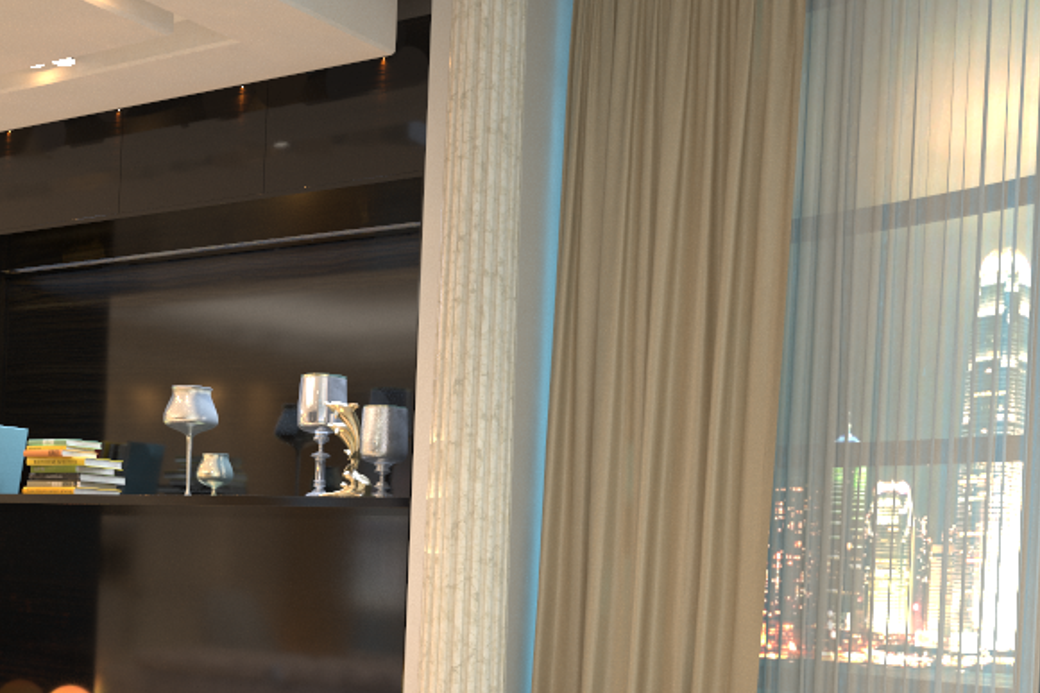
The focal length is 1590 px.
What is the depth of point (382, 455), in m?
4.958
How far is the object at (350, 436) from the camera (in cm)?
480.8
